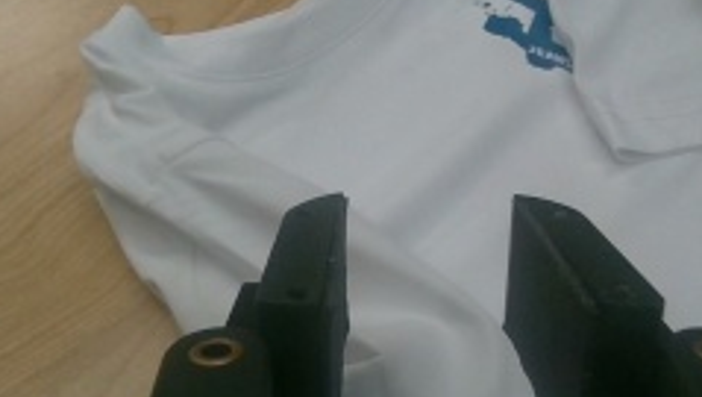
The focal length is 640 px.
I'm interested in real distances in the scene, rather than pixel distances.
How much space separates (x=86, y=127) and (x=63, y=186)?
0.022m

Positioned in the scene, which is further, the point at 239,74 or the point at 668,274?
the point at 239,74

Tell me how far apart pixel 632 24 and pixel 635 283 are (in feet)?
0.659

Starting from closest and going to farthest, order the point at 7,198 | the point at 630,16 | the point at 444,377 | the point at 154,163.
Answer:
the point at 444,377 < the point at 154,163 < the point at 7,198 < the point at 630,16

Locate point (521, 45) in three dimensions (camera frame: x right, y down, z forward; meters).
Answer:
(0.064, -0.057, 0.236)

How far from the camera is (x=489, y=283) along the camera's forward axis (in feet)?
0.613

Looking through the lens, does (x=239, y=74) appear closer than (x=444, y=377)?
No

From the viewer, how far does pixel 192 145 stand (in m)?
0.177

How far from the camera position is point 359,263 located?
159 mm

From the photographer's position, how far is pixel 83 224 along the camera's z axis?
0.632 ft

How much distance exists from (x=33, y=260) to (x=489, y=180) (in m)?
0.140

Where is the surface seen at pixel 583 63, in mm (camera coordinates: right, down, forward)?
(84, -49, 229)

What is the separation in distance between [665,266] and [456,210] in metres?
0.066

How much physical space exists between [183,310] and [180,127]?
0.168 ft

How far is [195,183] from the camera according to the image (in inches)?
6.79

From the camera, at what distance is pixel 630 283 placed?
0.076 m

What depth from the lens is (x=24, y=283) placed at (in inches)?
7.14

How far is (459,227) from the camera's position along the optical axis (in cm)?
19.6

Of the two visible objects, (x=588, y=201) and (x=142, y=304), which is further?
(x=588, y=201)

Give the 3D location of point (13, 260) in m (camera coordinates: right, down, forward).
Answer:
(-0.097, 0.018, 0.185)

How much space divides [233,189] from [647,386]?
12.0cm

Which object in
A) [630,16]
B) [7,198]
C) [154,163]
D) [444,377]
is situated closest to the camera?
[444,377]

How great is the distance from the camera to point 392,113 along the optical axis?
21.9 cm
